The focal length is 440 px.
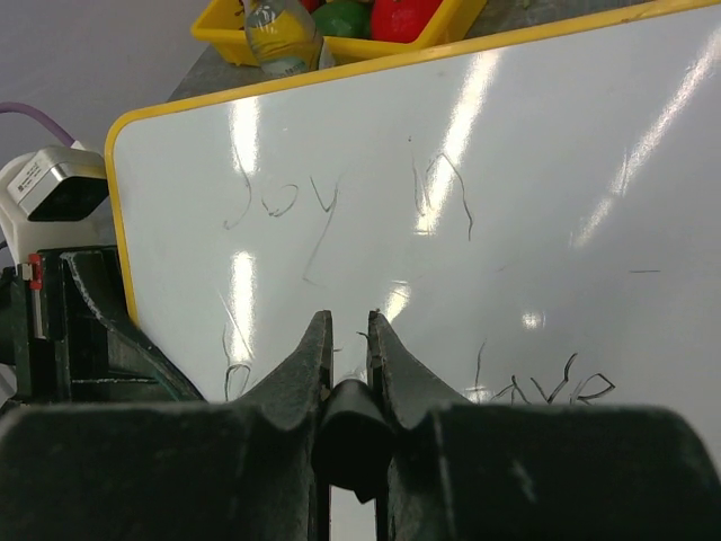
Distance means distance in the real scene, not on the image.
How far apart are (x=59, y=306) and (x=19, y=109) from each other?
0.577ft

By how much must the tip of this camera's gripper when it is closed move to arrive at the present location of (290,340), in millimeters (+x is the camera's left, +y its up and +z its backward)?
(35, -20, -92)

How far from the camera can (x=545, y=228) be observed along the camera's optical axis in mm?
196

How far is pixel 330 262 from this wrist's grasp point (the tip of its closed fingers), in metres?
0.08

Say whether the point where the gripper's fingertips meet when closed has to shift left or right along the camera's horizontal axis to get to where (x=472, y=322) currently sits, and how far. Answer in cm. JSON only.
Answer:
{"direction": "right", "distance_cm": 5.7}

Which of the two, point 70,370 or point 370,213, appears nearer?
point 370,213

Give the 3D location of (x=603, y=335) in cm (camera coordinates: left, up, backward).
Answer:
(-10.9, -2.8, -19.4)

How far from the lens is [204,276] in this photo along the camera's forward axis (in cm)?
25.2

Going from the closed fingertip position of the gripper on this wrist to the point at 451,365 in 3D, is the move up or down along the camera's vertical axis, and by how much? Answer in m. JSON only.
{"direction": "down", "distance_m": 0.028}

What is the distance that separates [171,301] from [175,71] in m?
0.60

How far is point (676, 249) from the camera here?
0.18 meters

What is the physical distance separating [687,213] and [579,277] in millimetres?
48

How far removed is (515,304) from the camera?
0.20m

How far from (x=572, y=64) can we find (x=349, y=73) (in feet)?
0.33

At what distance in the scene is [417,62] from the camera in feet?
0.66

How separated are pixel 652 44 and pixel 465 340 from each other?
14.6 cm

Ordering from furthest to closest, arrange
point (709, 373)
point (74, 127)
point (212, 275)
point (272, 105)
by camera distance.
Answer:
1. point (74, 127)
2. point (212, 275)
3. point (272, 105)
4. point (709, 373)

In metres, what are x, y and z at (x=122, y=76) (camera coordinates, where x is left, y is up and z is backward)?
(0.357, 0.294, -0.658)

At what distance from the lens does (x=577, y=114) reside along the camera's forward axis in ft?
0.61

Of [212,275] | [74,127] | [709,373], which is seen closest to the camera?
[709,373]

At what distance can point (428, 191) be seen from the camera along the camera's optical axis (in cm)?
20.9

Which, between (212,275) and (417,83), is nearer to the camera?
(417,83)

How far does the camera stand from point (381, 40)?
43.0cm

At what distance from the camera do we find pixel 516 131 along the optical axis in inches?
7.63

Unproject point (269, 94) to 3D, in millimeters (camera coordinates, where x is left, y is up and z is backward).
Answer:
(46, 91, -226)

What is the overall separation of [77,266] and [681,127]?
305mm

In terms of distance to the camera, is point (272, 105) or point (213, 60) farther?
point (213, 60)
